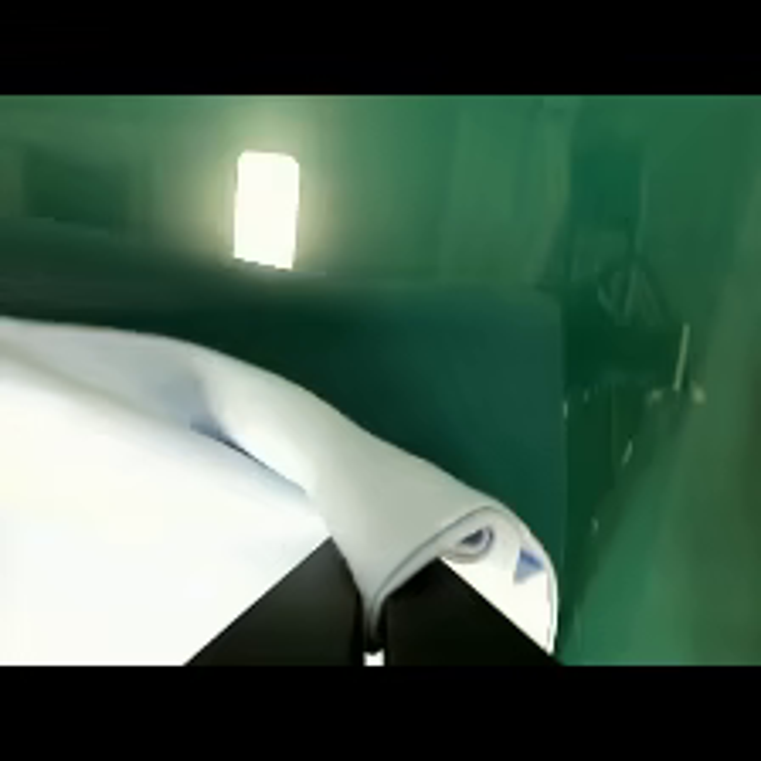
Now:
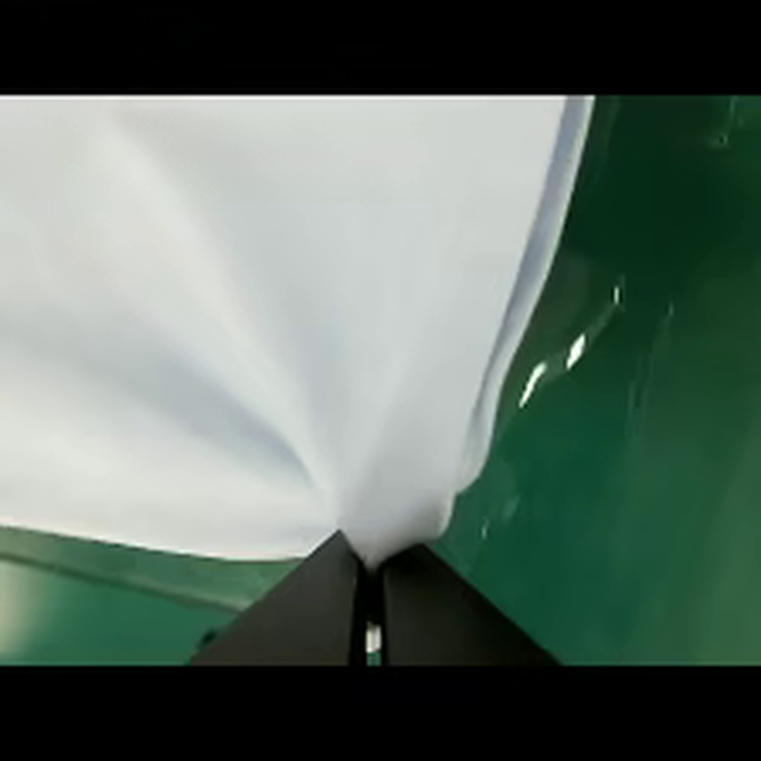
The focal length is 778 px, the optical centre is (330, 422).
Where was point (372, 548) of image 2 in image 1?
on the gripper
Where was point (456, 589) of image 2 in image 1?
on the gripper
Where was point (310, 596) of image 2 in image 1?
on the gripper
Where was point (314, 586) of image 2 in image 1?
on the gripper
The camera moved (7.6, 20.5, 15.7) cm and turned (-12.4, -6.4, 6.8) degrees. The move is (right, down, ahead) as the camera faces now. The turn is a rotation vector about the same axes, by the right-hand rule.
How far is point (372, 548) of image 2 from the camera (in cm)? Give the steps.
Same point in image 1: it moves with the camera, so can't triangulate
Depth by eye ≈ 14.9 cm
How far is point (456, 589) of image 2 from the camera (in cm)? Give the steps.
Same point in image 1: it moves with the camera, so can't triangulate
Depth by eye ≈ 12.9 cm
